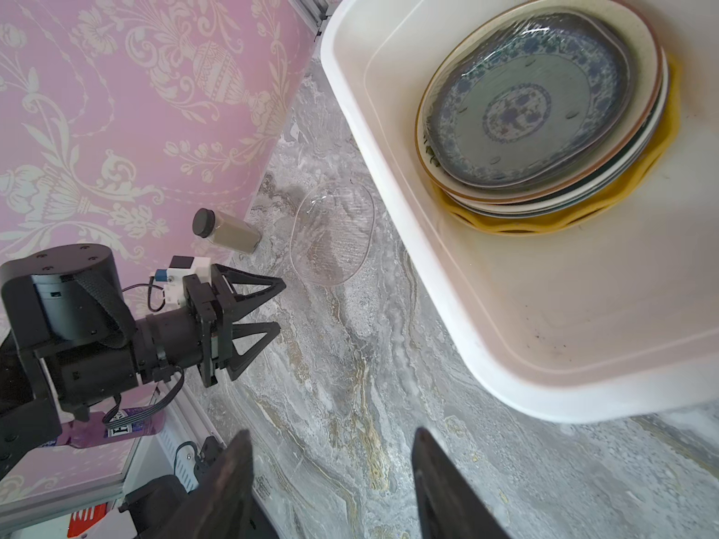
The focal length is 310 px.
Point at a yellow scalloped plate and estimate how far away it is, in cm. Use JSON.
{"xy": [555, 222], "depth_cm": 26.5}
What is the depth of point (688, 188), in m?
0.249
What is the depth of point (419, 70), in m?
0.327
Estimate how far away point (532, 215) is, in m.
0.271
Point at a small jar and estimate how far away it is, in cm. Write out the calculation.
Location: (225, 231)
Edge pixels: (194, 218), (257, 244)
Span in pixels = sqrt((257 - 194)^2 + (244 - 218)^2) = 68 px
Real span: about 11.1 cm
Depth = focal length * real span / span in pixels = 310 * 11.1 / 68 = 50.6 cm
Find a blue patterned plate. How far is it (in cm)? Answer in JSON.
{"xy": [521, 105], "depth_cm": 28.7}
